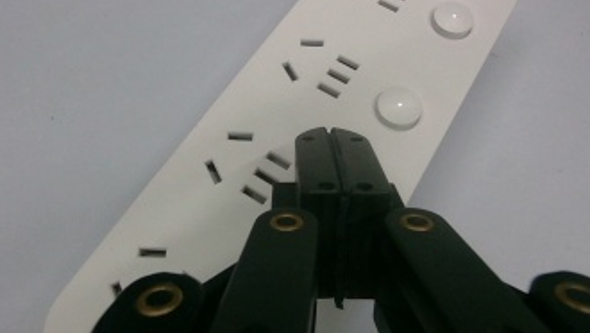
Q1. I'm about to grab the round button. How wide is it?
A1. 1.5 cm

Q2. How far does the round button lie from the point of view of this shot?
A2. 12.8 cm

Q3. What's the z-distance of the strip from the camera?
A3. 12.7 cm

